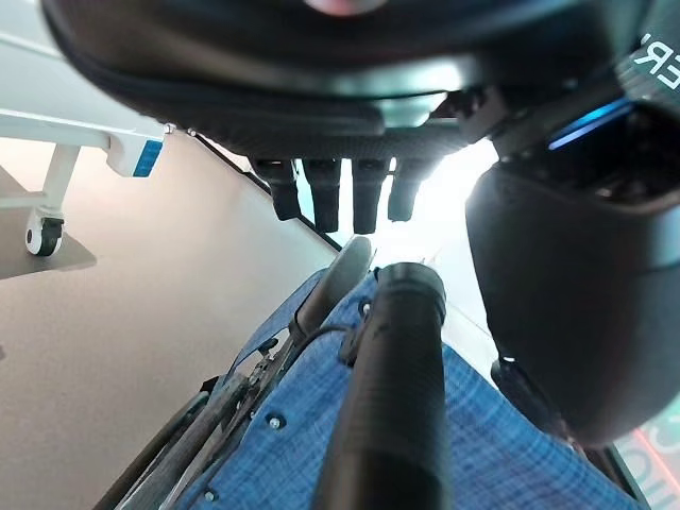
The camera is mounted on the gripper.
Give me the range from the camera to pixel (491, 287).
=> about 69 millimeters
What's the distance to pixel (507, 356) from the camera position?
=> about 79 millimeters
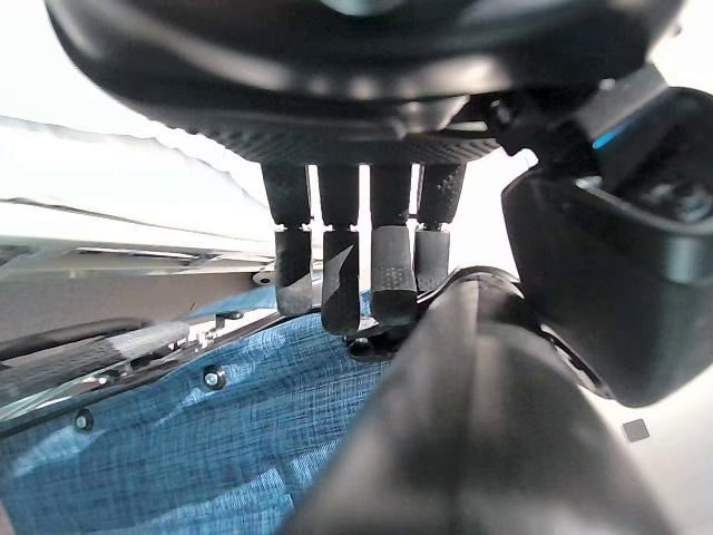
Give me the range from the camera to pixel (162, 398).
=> about 216 millimeters
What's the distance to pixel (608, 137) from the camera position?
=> about 54 millimeters
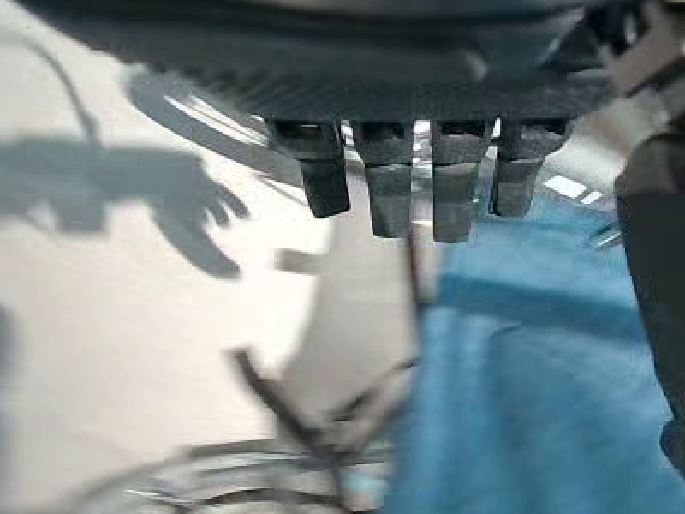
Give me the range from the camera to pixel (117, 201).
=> about 600 millimeters
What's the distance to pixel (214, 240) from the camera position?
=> about 660 millimeters
